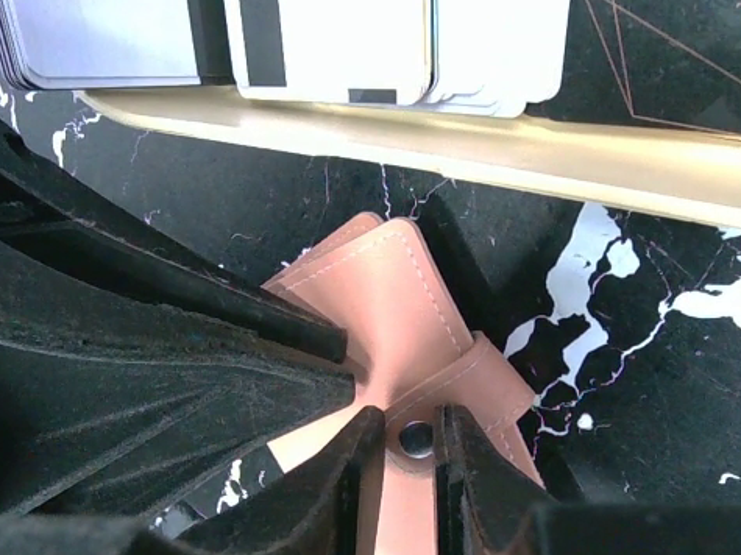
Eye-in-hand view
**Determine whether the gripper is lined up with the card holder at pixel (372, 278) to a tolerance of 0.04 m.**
yes

